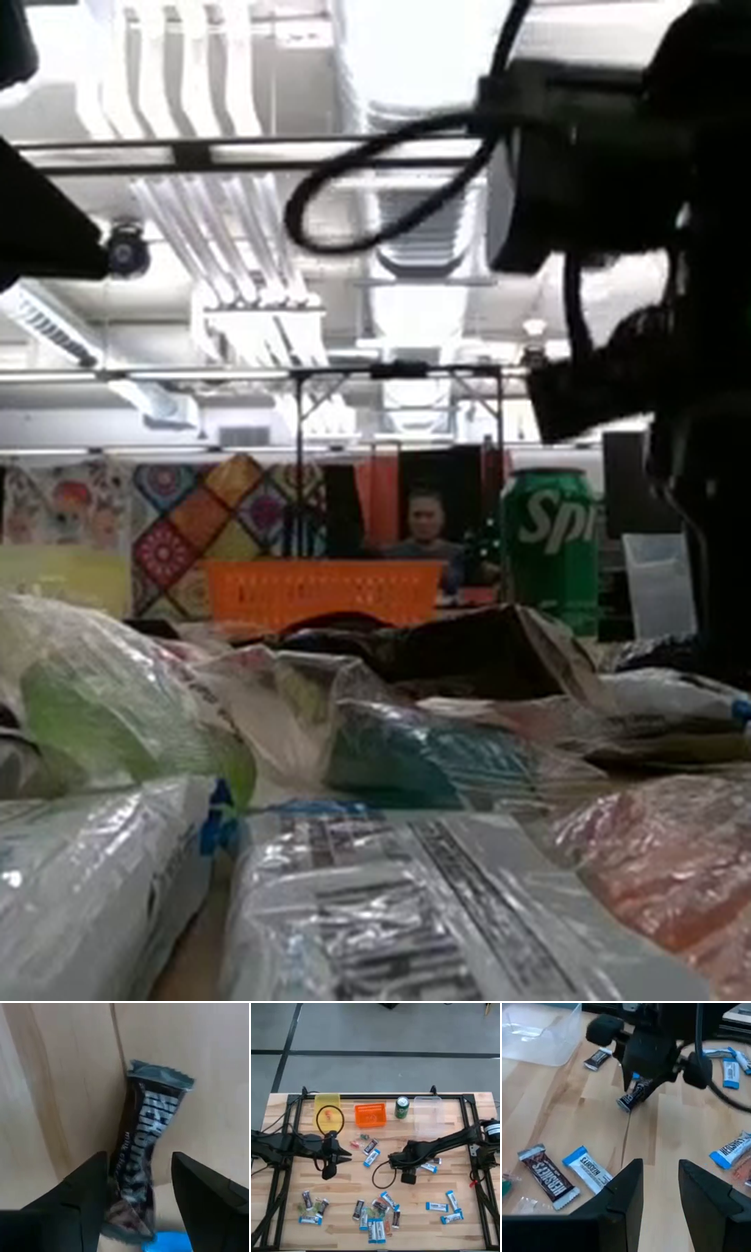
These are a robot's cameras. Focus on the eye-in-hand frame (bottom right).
Q1. How far should the end effector advance along its axis to be level with the blue-and-white bar seen at (588, 1168), in mm? Number only.
A1. 148

Q2. Left/right offset of the blue-and-white bar seen at (588, 1168) with respect to the end effector, in mm?
A2. 76 left

